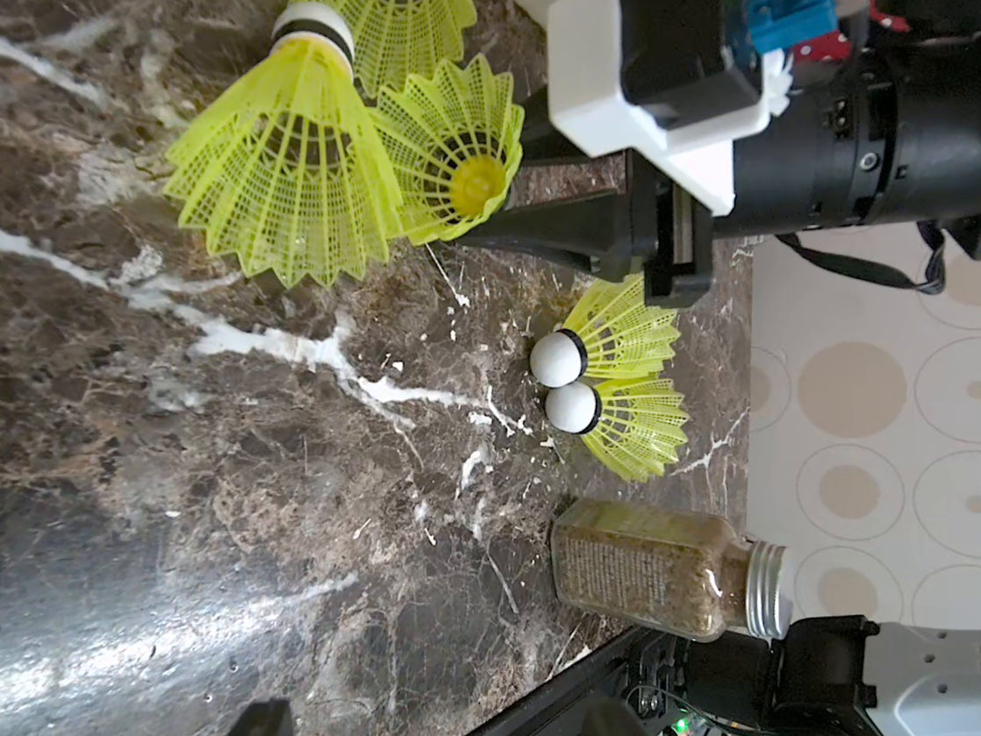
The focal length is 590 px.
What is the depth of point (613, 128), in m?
0.147
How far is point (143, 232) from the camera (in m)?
0.164
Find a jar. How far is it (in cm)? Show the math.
Location: (655, 568)
Edge pixels: (553, 557), (779, 588)
Size in the image = sqrt((779 - 553)^2 + (588 - 557)^2) = 228 px
Physical size ≈ 11.1 cm
Distance from the camera = focal length * physical size / size in the image = 590 * 11.1 / 228 = 28.7 cm
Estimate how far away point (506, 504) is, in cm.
30.6
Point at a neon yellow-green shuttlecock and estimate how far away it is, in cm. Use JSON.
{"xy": [451, 122], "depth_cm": 20.5}
